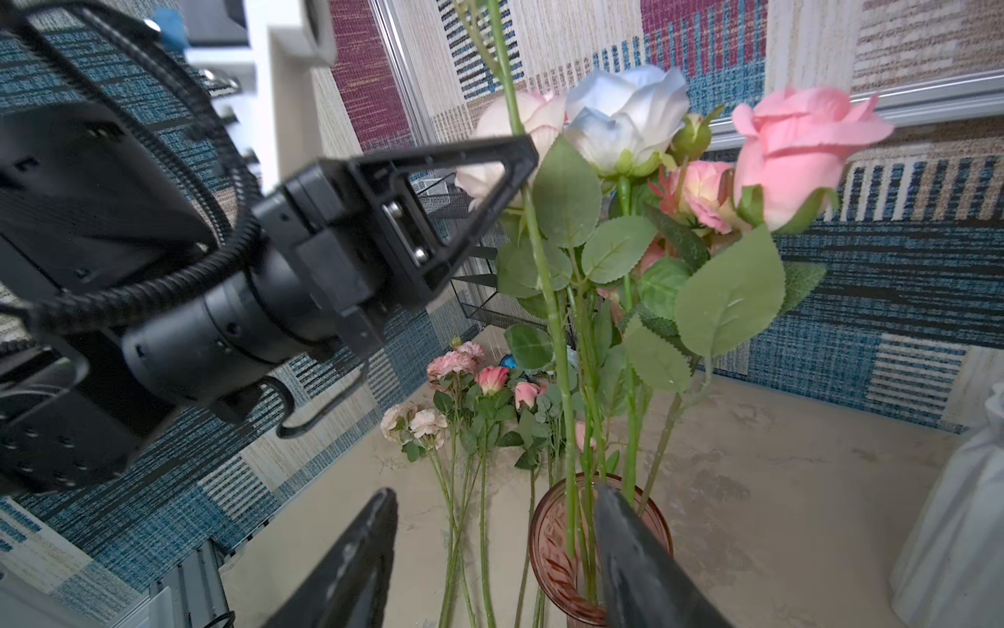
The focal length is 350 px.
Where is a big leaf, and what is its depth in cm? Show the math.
Location: (730, 299)
Endpoints: (708, 261), (759, 332)
Apparent size = √((759 − 708)² + (332 − 261)²) = 87 px
Physical size ≈ 4.7 cm
Depth = focal length × physical size / apparent size = 350 × 4.7 / 87 = 18.9 cm
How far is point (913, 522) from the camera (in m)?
0.381
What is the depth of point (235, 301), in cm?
16.2
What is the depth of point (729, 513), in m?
0.440
